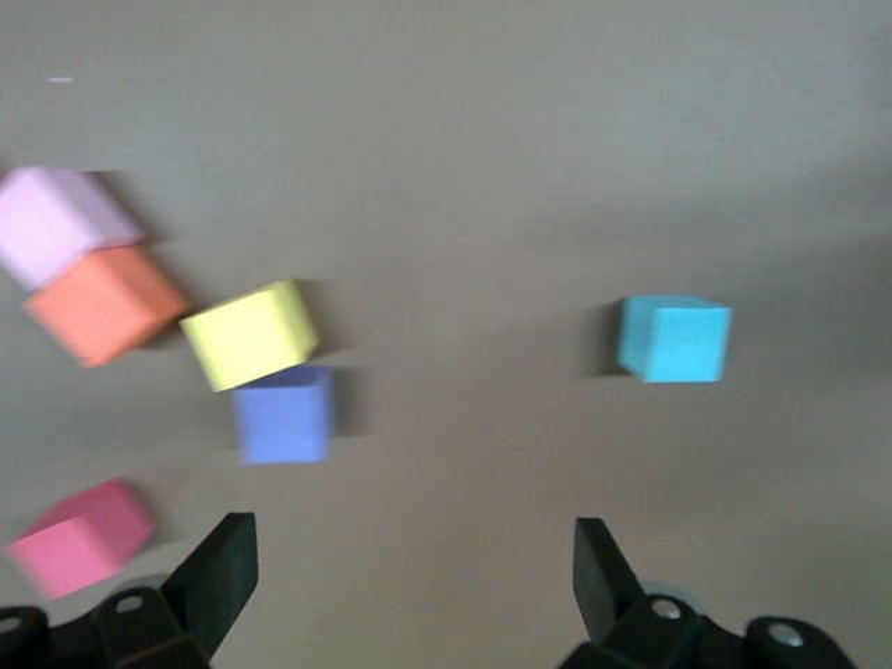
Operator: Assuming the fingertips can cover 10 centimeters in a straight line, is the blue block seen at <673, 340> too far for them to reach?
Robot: yes
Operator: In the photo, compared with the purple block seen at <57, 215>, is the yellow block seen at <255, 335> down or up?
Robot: down
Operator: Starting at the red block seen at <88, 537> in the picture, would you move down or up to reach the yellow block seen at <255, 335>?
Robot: up
